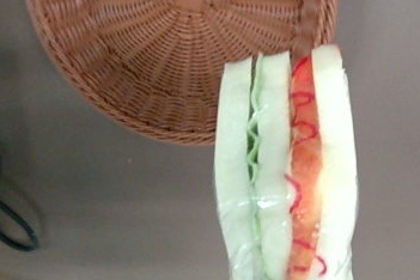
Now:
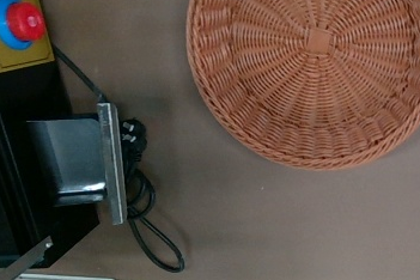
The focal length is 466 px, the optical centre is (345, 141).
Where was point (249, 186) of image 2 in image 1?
[114, 158]
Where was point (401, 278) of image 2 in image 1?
hidden
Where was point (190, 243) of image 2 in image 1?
[46, 220]
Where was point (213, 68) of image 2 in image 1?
[62, 18]
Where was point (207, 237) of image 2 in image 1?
[66, 213]
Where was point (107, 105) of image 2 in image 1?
out of view
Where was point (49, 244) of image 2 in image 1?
out of view
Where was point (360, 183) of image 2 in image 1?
hidden
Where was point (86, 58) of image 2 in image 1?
out of view
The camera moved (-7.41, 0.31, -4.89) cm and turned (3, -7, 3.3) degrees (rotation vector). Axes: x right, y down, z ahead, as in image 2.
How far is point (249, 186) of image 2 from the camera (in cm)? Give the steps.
In image 1: (114, 158)
Lens distortion: small
With the camera's turn undone = (114, 158) rotated by (-3, 7, -3.3) degrees = (182, 192)
Disparity in x = 182 - 249 = -67 px
Pixels from centre = 182 - 345 = -163 px
Depth = (focal length × move right - pixels from centre × move ahead) / disparity = (466 × (-7.41) - (-163) × (-4.89)) / (-67) = (-3453.06 - 797.07) / (-67) = -4250.13 / (-67) = 63.4 cm
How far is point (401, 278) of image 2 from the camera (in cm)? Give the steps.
In image 1: hidden, so can't triangulate
Estimated depth ≈ 66.2 cm
